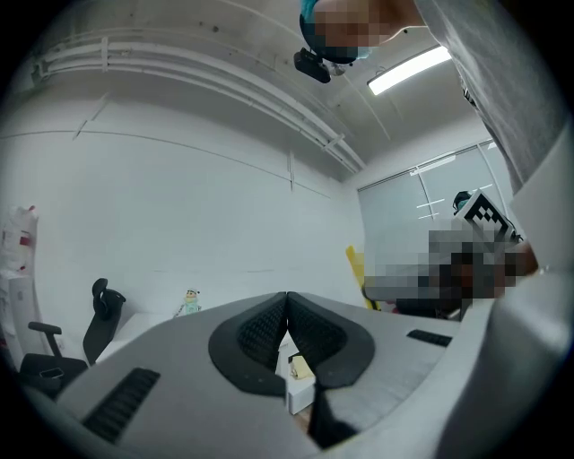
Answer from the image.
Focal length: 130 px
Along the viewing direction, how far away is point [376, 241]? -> 1.80 m
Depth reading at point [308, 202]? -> 1.73 m
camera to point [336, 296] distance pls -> 1.68 m
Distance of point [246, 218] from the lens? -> 1.17 m
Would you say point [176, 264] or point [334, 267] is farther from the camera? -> Point [334, 267]
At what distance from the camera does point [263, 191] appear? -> 1.34 m
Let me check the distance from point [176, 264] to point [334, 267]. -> 1.76 m
